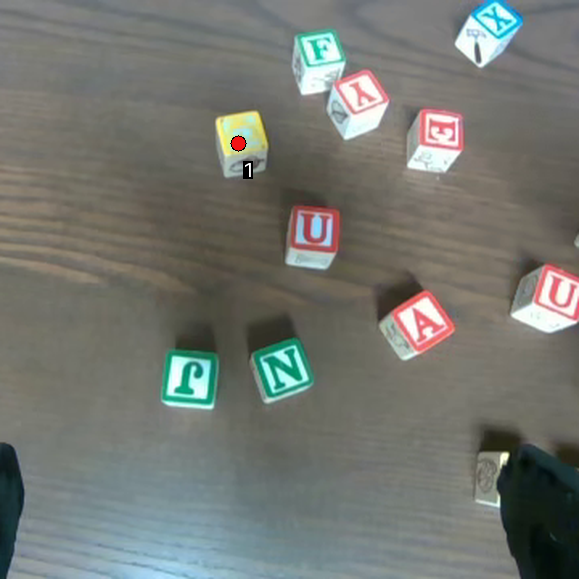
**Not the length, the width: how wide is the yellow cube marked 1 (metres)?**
0.032 m

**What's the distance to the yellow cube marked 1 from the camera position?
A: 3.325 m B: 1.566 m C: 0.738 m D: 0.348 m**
D

